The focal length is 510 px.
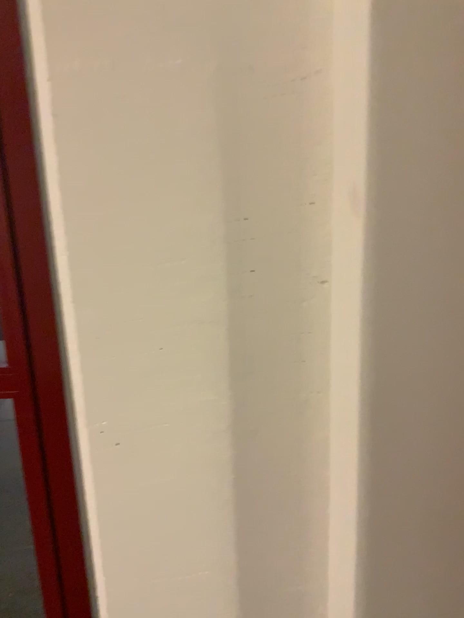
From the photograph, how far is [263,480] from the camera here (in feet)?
2.81

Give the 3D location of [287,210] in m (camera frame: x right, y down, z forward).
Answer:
(0.08, -0.14, 0.76)

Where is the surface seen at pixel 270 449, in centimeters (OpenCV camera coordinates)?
(7, 24, 85)

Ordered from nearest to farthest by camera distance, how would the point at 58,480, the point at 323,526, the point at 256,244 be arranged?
the point at 256,244 < the point at 323,526 < the point at 58,480

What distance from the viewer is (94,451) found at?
0.80 meters

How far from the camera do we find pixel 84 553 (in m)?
1.34

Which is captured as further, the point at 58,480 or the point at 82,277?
the point at 58,480

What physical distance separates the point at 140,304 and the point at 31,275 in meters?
0.68

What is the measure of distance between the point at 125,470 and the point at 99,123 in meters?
0.52

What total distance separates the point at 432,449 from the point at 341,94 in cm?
54

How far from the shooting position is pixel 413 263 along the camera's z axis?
27.6 inches

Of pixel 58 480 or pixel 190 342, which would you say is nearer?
pixel 190 342

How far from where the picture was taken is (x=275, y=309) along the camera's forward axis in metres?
0.79

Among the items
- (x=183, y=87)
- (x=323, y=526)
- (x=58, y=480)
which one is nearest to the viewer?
(x=183, y=87)

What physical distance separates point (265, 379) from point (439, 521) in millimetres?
356

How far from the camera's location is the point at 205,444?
82 cm

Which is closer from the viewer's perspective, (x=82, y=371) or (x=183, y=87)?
(x=183, y=87)

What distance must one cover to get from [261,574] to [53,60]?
874 mm

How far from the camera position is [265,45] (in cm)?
70

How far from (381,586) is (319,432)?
0.26 m

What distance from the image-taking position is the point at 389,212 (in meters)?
0.68

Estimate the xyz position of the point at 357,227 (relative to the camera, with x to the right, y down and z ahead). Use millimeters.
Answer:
(178, -106, 722)

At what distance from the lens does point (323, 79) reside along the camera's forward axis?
2.35ft
